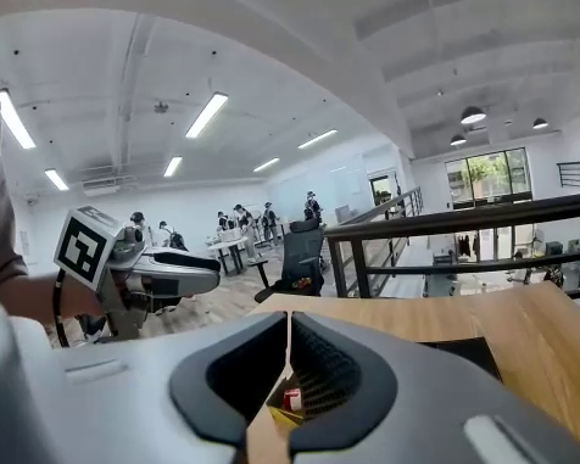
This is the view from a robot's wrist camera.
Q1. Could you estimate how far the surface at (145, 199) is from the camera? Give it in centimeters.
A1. about 482.3 cm

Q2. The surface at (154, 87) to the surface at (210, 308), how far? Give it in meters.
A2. about 3.839 m

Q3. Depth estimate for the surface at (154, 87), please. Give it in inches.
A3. about 83.7 in

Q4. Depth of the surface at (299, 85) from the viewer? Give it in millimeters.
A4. about 3255 mm

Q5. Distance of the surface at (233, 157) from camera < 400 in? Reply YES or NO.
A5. YES

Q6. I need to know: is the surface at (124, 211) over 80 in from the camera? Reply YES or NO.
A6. YES

